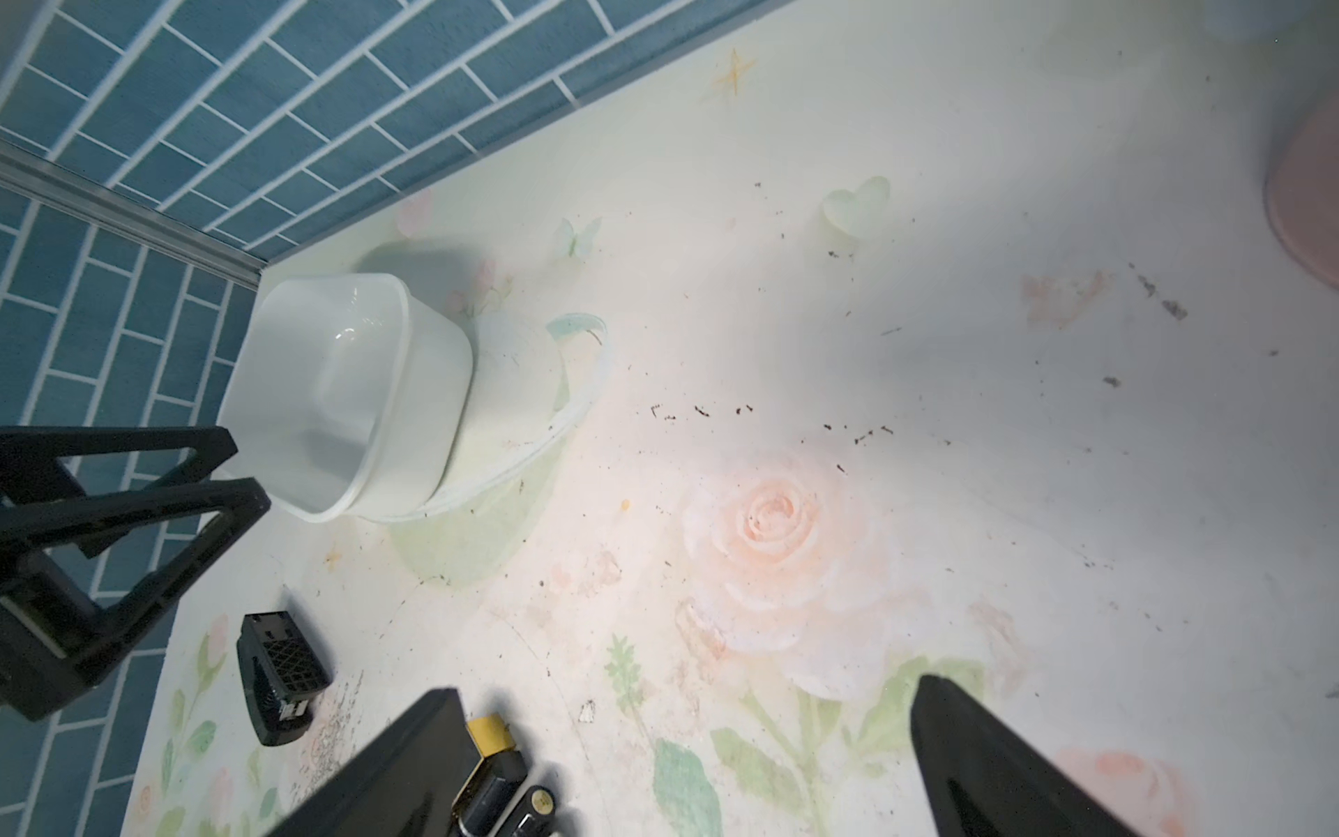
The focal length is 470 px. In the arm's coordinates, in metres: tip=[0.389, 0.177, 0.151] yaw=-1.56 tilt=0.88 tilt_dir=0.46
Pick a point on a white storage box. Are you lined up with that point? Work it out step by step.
White storage box: pixel (434, 405)
Where the gripper would land if lowered vertically: (823, 644)
Gap right in the picture ~ -0.254 m
Gap up in the picture ~ 0.139 m
Picture right, in the arm's axes = (cos(yaw), sin(yaw)) = (cos(-1.56), sin(-1.56)) = (0.011, -1.000)
Picture up, in the arm's axes = (-sin(yaw), cos(yaw)) = (1.000, 0.011)
Move = gap right * picture right + gap up * picture up = -0.254 * (0.011, -1.000) + 0.139 * (1.000, 0.011) = (0.136, 0.256) m
New position = tip + move = (0.389, 0.177) + (0.136, 0.256) = (0.525, 0.433) m
Distance to move = sqrt(0.136**2 + 0.256**2) = 0.290 m
Lined up (within 0.02 m)? 0.290 >= 0.02, so no
